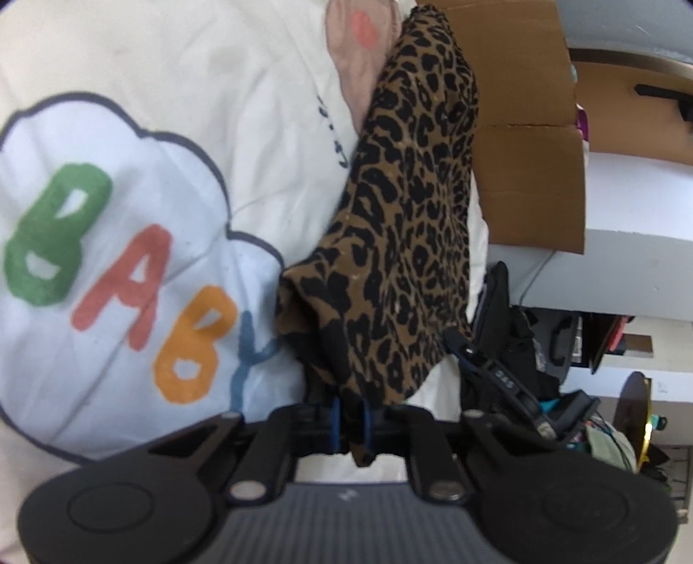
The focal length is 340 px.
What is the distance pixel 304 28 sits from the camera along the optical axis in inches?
6.43

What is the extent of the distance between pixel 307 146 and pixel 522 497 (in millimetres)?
175

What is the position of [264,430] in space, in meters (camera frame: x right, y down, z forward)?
(-0.022, 0.040, 0.084)

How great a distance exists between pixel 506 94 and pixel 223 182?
1.633 ft

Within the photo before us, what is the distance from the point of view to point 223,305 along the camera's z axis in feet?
0.398

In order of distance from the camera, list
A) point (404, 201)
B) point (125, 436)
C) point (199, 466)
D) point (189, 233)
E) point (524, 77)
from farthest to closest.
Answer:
point (524, 77) > point (404, 201) > point (189, 233) > point (125, 436) > point (199, 466)

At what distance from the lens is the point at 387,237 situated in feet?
0.698

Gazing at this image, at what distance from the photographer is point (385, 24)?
9.70 inches

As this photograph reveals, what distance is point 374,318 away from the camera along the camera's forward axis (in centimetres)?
19.5

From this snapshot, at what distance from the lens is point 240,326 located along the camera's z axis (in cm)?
12.8

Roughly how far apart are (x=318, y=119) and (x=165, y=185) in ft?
0.346

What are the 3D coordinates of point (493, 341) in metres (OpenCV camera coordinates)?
(0.285, 0.110, 0.602)

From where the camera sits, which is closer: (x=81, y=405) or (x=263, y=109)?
(x=81, y=405)

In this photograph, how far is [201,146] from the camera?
0.377ft

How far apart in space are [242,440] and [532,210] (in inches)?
23.38

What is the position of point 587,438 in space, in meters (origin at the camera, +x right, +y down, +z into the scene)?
(0.508, 0.314, 0.516)

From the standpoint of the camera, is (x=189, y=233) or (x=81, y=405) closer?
(x=81, y=405)

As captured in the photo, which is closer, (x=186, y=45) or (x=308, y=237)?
(x=186, y=45)

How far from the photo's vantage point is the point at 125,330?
0.290 ft

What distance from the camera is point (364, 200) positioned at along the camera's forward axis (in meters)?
0.195

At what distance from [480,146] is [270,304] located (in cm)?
50.7

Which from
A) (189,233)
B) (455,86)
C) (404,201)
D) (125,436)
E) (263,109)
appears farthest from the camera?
(455,86)

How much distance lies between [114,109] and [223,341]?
0.095 meters
